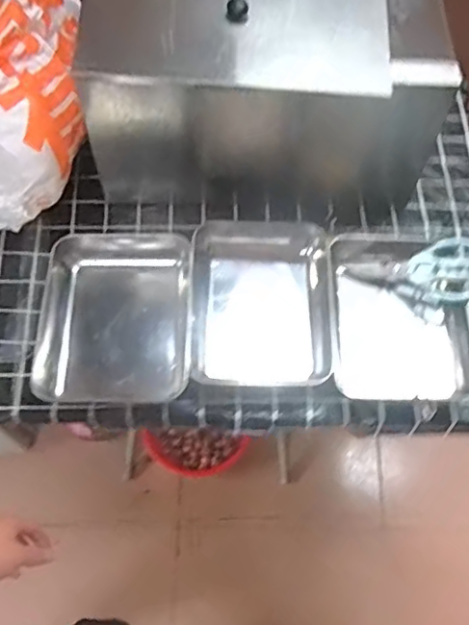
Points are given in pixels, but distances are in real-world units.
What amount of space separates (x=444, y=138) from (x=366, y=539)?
0.912 m

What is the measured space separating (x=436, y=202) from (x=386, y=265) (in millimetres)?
171

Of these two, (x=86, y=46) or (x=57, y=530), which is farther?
(x=57, y=530)

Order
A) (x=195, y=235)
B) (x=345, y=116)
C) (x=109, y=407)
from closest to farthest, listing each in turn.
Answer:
(x=109, y=407), (x=195, y=235), (x=345, y=116)

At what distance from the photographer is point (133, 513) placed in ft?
4.586

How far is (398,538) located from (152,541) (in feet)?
1.922

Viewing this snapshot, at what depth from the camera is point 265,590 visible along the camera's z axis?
4.434 ft

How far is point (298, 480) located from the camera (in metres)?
1.403

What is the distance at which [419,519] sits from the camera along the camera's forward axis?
1371 millimetres

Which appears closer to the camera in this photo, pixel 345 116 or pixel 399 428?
pixel 399 428

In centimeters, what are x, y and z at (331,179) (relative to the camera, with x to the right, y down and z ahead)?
(15.7, -21.2, 96.6)

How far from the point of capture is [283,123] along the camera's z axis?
3.441ft

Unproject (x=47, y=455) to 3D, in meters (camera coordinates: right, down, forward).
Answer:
(-0.451, 0.348, 1.434)

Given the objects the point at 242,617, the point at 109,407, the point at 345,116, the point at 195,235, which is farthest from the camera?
the point at 242,617

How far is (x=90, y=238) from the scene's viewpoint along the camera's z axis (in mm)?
877

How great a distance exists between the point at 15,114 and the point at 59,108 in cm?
6.4

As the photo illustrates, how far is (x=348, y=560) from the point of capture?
4.471 ft

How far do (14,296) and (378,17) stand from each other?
618 millimetres

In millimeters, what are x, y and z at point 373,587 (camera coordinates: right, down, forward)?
(324, 643, 1327)

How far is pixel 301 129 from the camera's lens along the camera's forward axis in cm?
102.5

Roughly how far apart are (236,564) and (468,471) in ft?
1.963

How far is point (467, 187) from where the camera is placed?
3.217 ft

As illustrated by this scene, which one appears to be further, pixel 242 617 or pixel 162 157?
pixel 242 617
